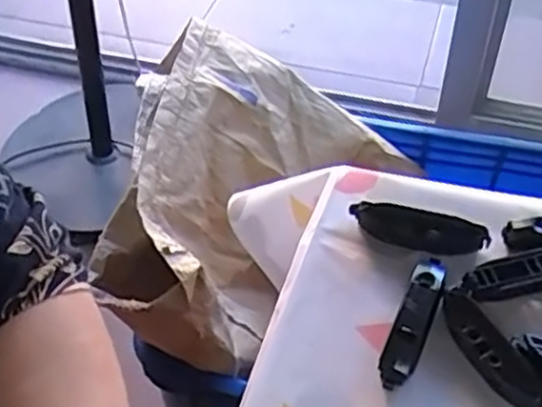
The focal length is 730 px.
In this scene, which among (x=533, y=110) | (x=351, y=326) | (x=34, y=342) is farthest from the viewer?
(x=533, y=110)

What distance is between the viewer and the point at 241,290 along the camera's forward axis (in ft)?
2.687

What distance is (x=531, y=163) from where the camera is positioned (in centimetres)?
89.6

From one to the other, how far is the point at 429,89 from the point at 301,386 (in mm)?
1079

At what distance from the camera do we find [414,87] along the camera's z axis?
139.0cm

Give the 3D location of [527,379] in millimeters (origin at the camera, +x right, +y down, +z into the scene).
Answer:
(126, 87, 368)

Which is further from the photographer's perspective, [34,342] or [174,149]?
[174,149]

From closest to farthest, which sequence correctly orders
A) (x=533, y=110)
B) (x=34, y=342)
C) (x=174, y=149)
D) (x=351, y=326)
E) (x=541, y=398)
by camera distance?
(x=34, y=342) → (x=541, y=398) → (x=351, y=326) → (x=174, y=149) → (x=533, y=110)

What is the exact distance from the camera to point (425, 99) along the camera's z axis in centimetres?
139.0

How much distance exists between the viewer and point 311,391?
15.25 inches

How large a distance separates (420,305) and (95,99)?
2.983 ft

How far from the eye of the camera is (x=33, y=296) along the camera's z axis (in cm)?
31.6

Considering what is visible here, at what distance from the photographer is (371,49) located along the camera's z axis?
141.5 cm

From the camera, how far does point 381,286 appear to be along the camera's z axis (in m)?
0.427

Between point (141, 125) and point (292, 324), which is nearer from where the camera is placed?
point (292, 324)

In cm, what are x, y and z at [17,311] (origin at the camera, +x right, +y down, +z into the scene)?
(-10.7, 4.6, 31.2)

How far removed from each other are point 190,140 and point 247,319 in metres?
0.189

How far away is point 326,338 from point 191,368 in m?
0.330

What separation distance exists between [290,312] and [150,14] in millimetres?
1447

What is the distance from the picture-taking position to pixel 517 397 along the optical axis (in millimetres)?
374

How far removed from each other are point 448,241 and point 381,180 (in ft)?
0.217

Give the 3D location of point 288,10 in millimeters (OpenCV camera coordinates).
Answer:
(37, -414, 1561)

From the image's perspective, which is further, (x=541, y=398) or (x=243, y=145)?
(x=243, y=145)
